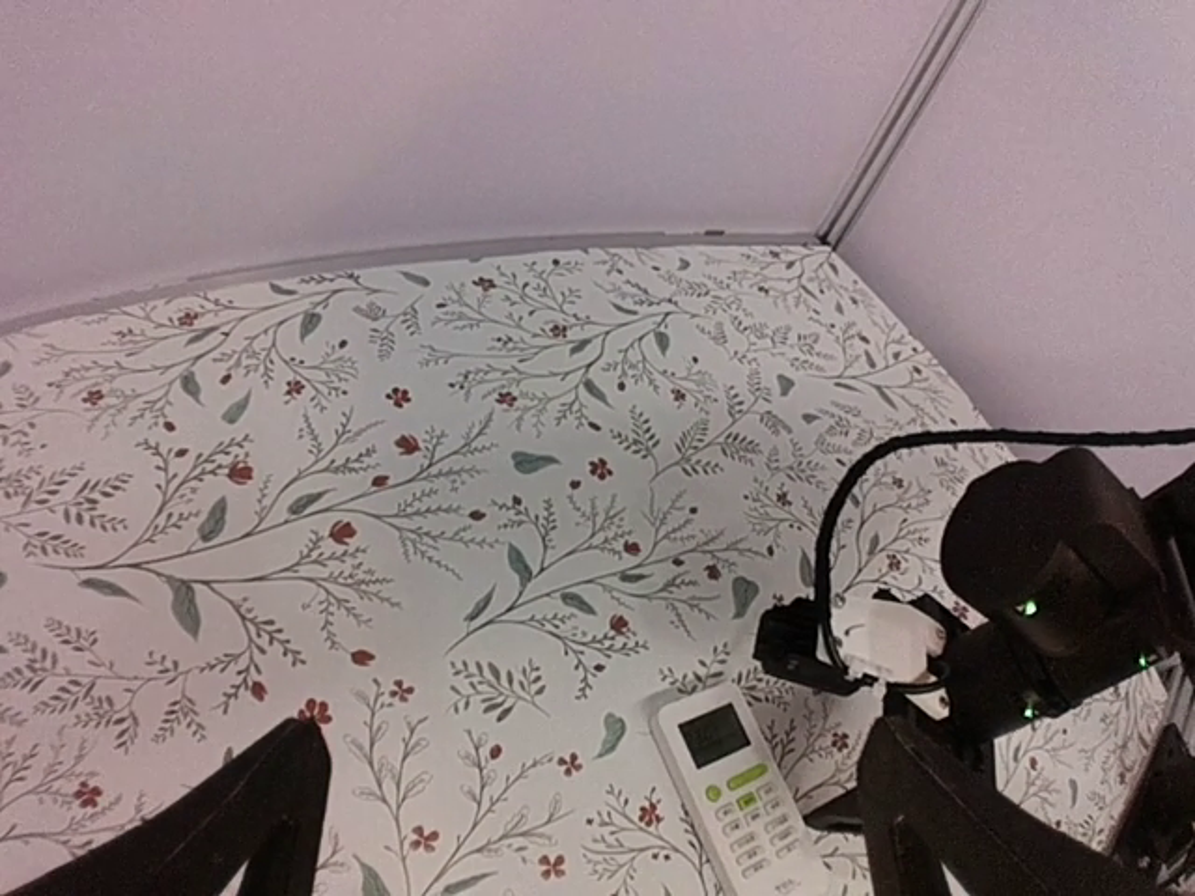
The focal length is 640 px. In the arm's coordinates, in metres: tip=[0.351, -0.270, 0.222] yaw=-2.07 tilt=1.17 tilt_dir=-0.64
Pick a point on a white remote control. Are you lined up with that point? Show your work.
White remote control: pixel (753, 831)
Going straight down, the gripper lands at: (447, 845)
Gap right in the image ≈ 0.158 m
Gap up in the image ≈ 0.011 m
Image right, in the arm's axes = (cos(yaw), sin(yaw)) = (cos(-2.07), sin(-2.07)) = (-0.479, -0.878)
Image up, in the arm's axes = (-sin(yaw), cos(yaw)) = (0.878, -0.479)
Move = gap right × image right + gap up × image up = 0.158 × (-0.479, -0.878) + 0.011 × (0.878, -0.479) = (-0.066, -0.144) m
Goal = tip + move = (0.351, -0.270) + (-0.066, -0.144) = (0.285, -0.414) m
Distance to move = √((-0.066)² + (-0.144)²) = 0.158 m
Lined up (within 0.02 m)? 0.158 ≥ 0.02, so no
